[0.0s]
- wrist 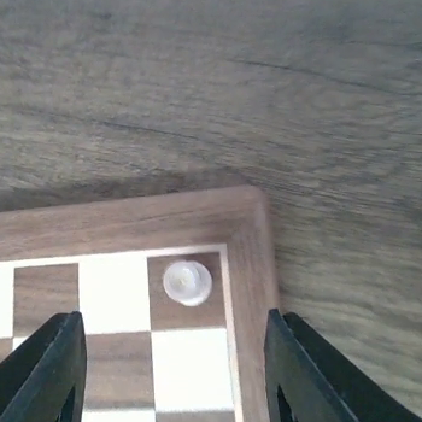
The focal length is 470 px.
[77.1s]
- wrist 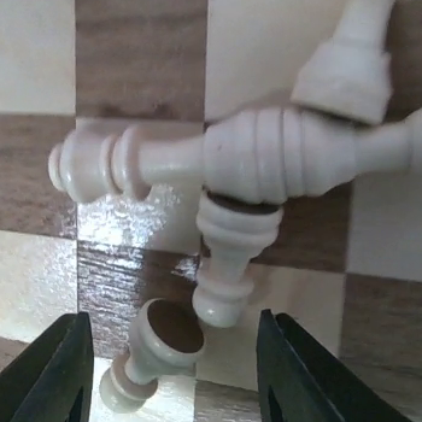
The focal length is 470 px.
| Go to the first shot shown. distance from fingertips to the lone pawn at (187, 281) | 0.068 m. |
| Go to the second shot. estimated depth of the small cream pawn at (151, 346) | 0.097 m. |
